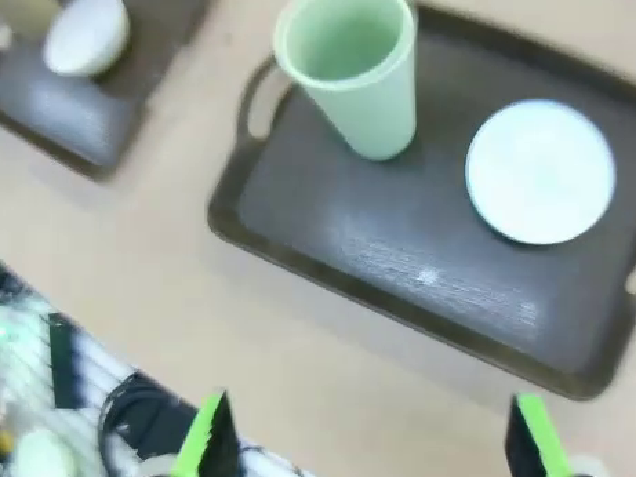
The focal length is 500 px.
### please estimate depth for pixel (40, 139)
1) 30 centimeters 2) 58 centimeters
2)

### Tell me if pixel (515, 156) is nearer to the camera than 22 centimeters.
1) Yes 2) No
2)

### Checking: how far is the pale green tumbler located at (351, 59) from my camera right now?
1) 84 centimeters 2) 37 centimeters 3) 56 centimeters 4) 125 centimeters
2)

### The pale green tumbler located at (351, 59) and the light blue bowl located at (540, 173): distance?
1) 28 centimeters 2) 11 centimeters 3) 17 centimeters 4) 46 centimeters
3)

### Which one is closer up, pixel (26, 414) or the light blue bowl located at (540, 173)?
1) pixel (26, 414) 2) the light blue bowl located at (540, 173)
2)

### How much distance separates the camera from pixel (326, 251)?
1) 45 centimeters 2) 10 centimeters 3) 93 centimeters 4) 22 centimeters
1)

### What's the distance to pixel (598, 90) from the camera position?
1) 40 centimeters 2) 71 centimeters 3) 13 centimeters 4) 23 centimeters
1)

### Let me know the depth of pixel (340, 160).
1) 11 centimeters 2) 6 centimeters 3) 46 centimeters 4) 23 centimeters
3)

